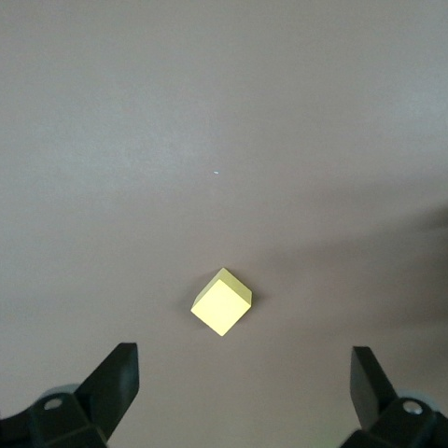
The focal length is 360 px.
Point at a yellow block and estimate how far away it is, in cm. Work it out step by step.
Location: (222, 302)
Edge pixels: (205, 322), (240, 282)
Size in the image = √((240 - 205)² + (322 - 282)²) = 53 px
Actual size ≈ 7.7 cm
Depth = focal length · actual size / size in the image = 360 · 7.7 / 53 = 52.3 cm
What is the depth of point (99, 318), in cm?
57.3
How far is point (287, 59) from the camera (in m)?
0.51
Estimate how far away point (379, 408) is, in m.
0.12
